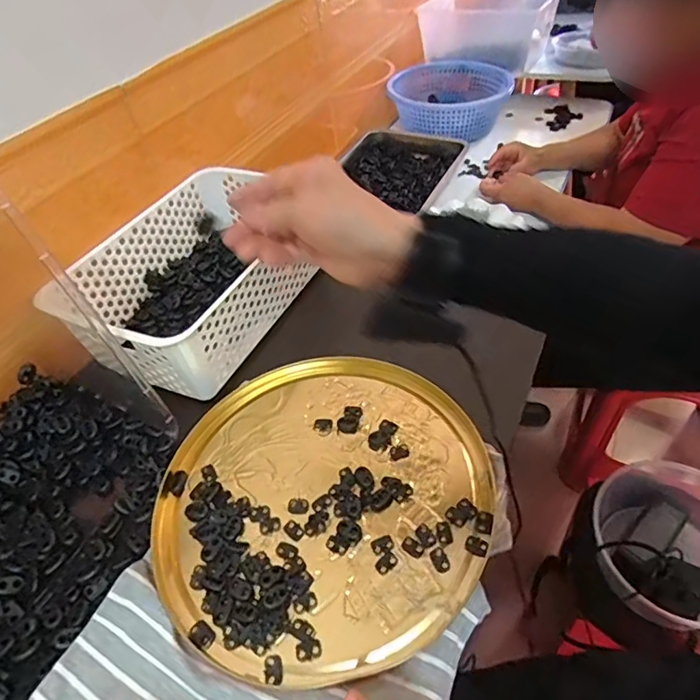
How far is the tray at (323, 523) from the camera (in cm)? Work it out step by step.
Edge pixels: (150, 528), (496, 528)
Physical span ~ 31.4 cm
Span in pixels = 496 - 150 = 346 px
Focal length ~ 510 px
Depth = focal length * physical span / span in pixels = 510 * 31.4 / 346 = 46.3 cm
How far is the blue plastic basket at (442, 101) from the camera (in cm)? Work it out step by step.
Edge pixels: (387, 83), (504, 105)
Physical span ~ 27.4 cm
Span in pixels = sqrt((504 - 387)**2 + (105 - 83)**2) = 119 px
Depth = focal length * physical span / span in pixels = 510 * 27.4 / 119 = 117.4 cm
